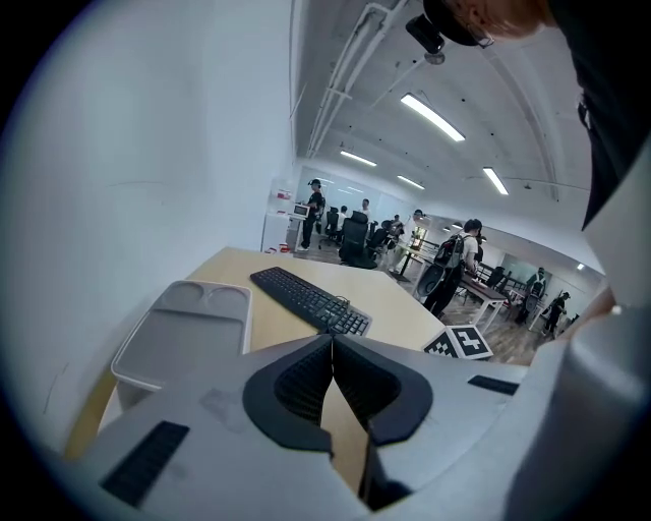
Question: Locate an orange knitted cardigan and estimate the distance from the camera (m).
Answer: Not found

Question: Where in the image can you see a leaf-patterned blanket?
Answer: Not in frame

Question: How far into the scene is the spot at (393, 141), counting from the camera in m? No need to be exact. Number only.
Answer: 3.6

Question: Can you tell me which is farther away, the spot at (407, 304) or the keyboard?
Answer: spot at (407, 304)

